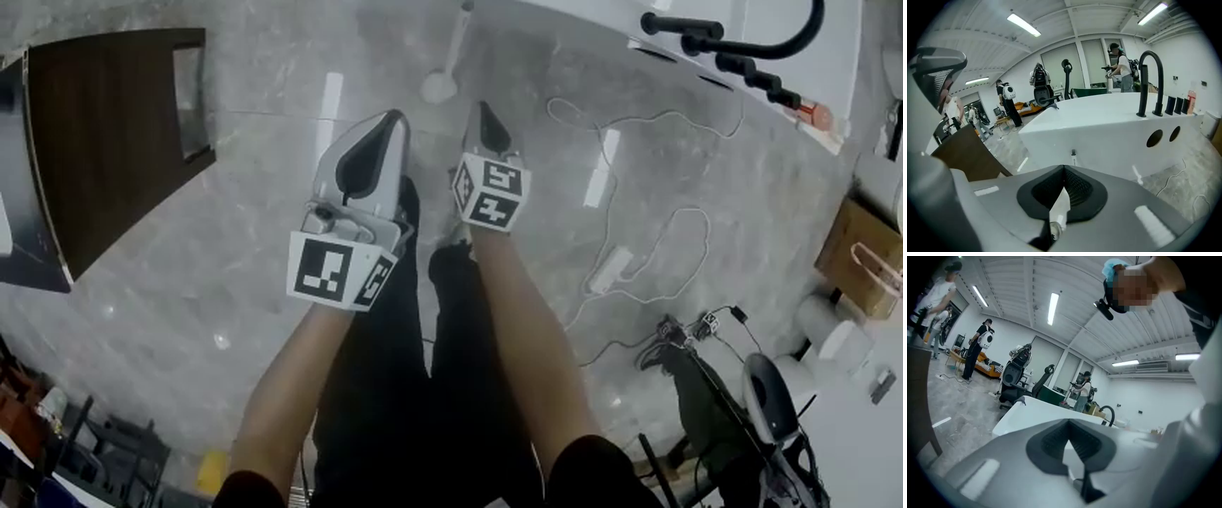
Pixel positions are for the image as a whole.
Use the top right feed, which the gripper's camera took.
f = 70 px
How far is the bathtub at [1103, 128] from me, looking through this camera? No need to be exact. about 0.2m
Please report the distance between the lens and the spot at [1015, 142]. No need to be exact. about 1.4m
How far off is the spot at [1012, 65] from the bathtub at [1103, 128]? No need to be exact. about 4.4m
Check: the spot at [1058, 78] nearer than 3.9m to camera? True or false? true
How far back from the lens is the spot at [1012, 65]? No need to be exact. about 2.4m
How far is the spot at [1056, 92] from me, looking through this camera? No need to be exact. about 2.5m
Estimate how far from the lens the spot at [1006, 129] is. No need to be exact. about 2.3m
Let me know the depth of the spot at [1005, 126]. No need to be exact. about 2.8m
